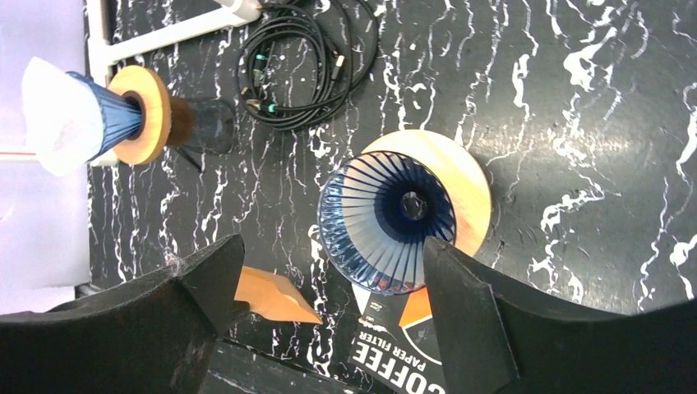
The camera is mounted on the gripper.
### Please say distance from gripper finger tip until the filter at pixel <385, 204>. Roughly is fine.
0.15 metres

